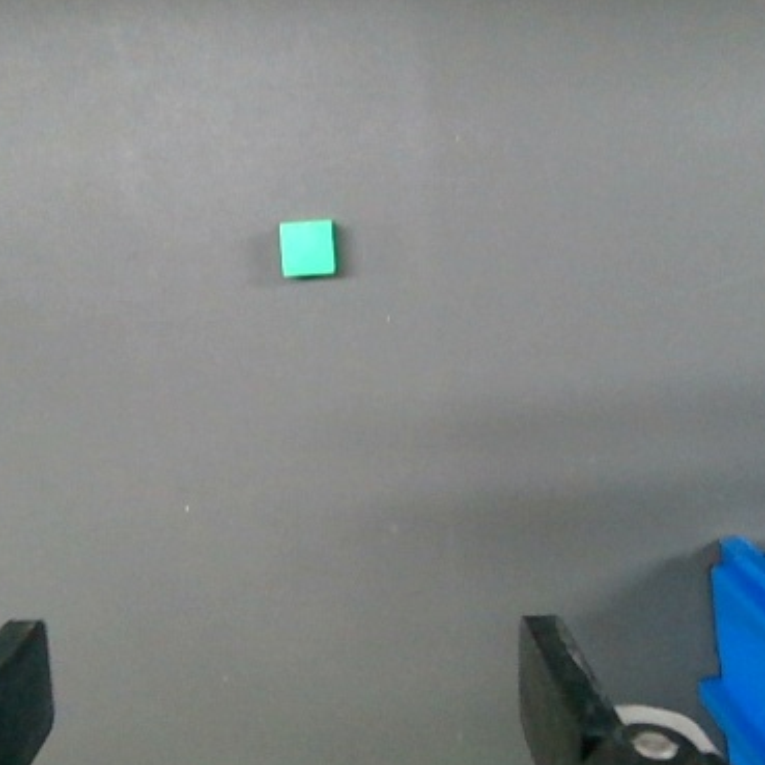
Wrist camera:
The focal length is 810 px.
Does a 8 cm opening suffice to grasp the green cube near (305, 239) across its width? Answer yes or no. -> Yes
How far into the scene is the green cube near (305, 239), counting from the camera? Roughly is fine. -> I'd estimate 57 cm.
